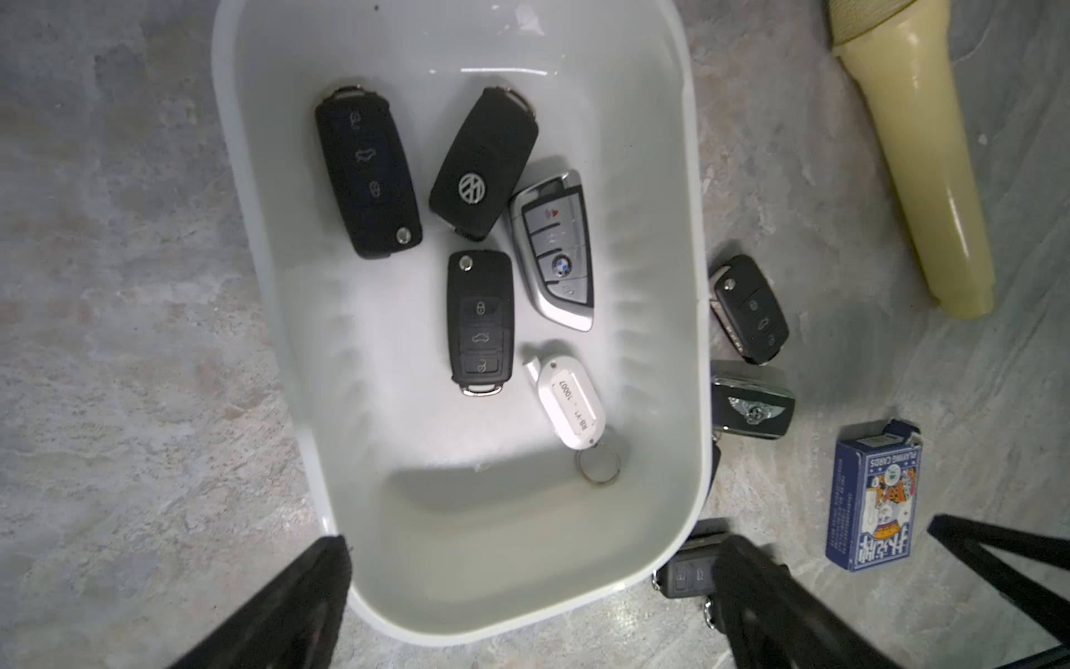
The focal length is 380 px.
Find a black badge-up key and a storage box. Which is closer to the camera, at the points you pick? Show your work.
Black badge-up key: at (481, 270), depth ≈ 18.4 cm
Storage box: at (878, 463), depth ≈ 26.9 cm
Comparison: 18.4 < 26.9
Closer to the camera: black badge-up key
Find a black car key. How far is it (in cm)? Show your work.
Position in the image: (354, 121)
Opposite edges: (331, 181), (405, 160)
Apparent size = √((405 − 331)² + (181 − 160)²) = 77 px
Actual size ≈ 3.3 cm
Distance = focal length × actual size / apparent size = 380 × 3.3 / 77 = 16.3 cm
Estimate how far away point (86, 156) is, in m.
0.155
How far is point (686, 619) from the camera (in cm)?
26.9
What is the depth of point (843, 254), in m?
0.257
